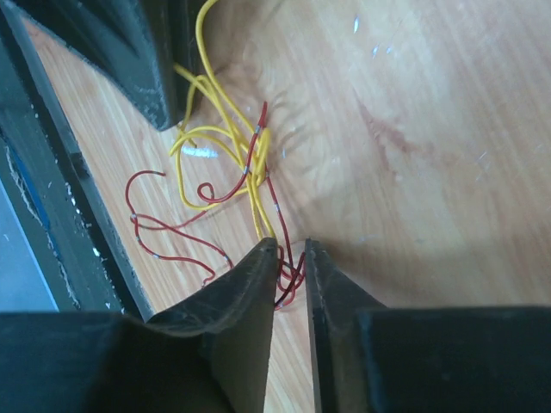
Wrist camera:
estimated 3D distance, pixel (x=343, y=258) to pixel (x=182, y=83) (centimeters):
10
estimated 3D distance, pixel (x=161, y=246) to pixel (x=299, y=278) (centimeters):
10
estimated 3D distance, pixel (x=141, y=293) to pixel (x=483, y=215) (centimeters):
23
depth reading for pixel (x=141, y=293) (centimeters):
27
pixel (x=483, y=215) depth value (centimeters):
11
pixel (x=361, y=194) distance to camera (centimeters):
13
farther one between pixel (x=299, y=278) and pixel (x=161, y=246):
pixel (x=161, y=246)
